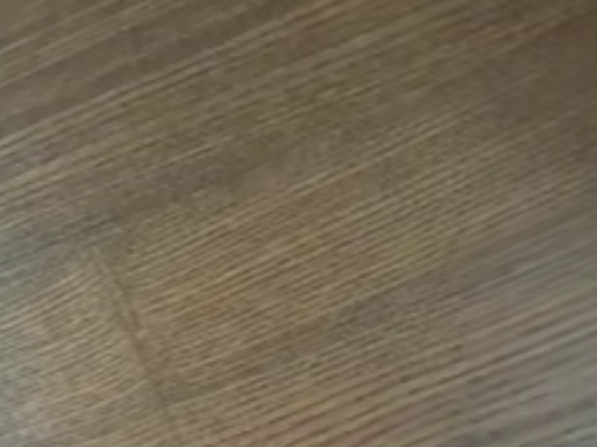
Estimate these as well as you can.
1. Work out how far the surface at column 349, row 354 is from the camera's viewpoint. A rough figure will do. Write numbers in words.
Two hundred eighty-three millimetres.
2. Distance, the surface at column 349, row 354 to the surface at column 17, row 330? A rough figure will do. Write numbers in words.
One hundred seven millimetres.
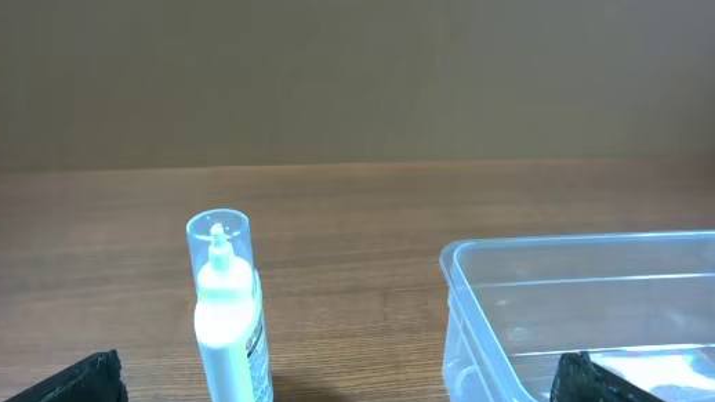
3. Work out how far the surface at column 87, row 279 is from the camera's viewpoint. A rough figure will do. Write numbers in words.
Three hundred eighty-seven millimetres.
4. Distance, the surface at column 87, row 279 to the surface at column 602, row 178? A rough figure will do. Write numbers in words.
Five hundred ninety-six millimetres.
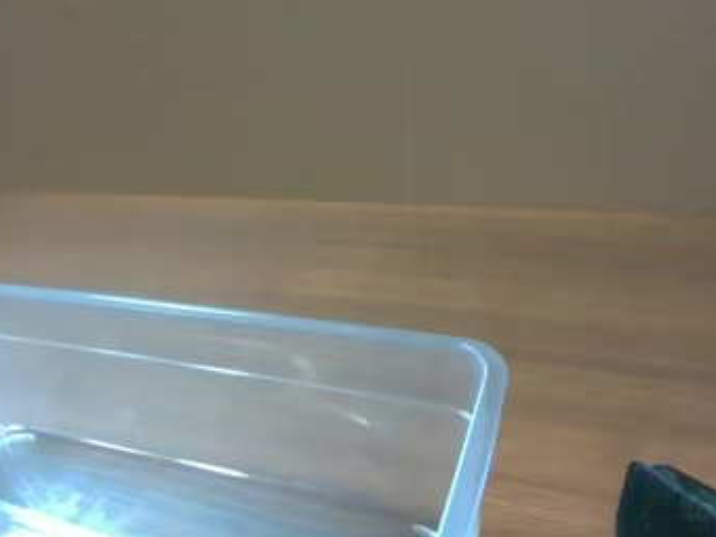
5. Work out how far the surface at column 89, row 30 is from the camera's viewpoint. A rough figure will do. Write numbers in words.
Six hundred eighty-three millimetres.
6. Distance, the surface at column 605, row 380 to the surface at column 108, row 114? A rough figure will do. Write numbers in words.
Five hundred seventy-eight millimetres.
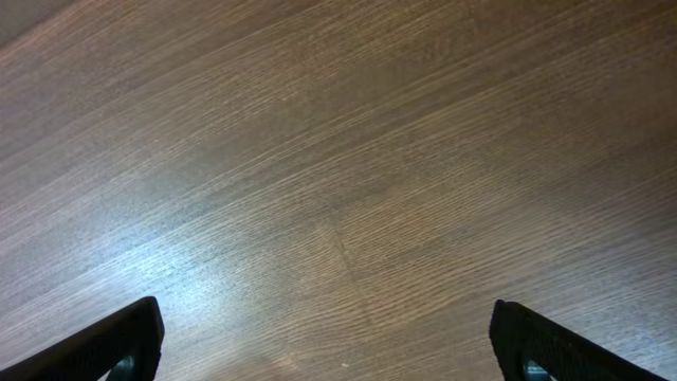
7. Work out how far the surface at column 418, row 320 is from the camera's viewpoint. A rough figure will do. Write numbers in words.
Two hundred seventy-one millimetres.
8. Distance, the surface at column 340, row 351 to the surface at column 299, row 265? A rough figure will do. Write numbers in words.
Seventy-eight millimetres.
